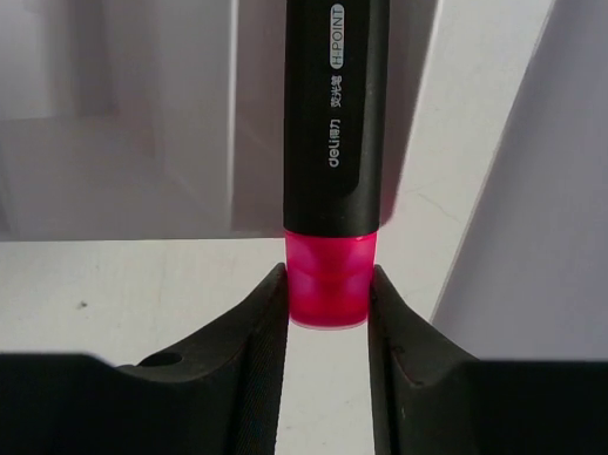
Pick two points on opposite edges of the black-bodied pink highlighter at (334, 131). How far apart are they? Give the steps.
Actual size: about 2.6 cm
Edge pixels: (284, 130), (382, 133)
Size in pixels = sqrt((382 - 284)^2 + (133 - 130)^2) = 98 px
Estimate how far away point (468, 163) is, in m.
0.42
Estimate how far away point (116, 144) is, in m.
0.18
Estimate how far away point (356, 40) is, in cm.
11.1
